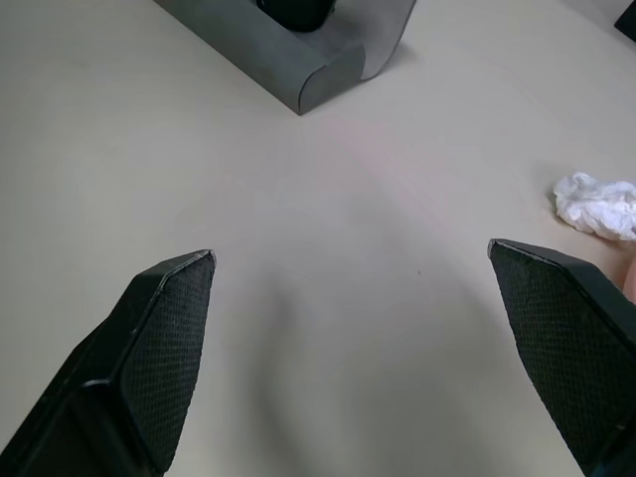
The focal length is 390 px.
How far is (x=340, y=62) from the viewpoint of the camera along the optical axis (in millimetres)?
221

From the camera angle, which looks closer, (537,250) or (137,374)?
(137,374)

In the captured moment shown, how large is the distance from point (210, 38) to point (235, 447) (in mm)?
220

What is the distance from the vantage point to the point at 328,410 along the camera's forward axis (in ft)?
0.439

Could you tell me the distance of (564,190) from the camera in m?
0.210

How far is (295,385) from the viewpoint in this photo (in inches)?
5.36

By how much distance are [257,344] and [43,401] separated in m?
0.090

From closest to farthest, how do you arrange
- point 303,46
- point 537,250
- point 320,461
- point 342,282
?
1. point 537,250
2. point 320,461
3. point 342,282
4. point 303,46

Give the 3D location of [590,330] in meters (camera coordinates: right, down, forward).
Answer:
(0.045, 0.015, 0.063)

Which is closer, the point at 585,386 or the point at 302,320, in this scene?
the point at 585,386

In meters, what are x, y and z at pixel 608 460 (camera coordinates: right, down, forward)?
(0.045, 0.035, 0.060)

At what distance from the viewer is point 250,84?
8.88 inches

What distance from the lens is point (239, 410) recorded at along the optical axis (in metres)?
0.125

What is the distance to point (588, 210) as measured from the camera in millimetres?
207

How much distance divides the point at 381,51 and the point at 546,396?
0.244 metres

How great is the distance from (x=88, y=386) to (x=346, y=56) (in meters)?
0.215

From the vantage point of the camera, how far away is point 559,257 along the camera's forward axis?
0.252ft
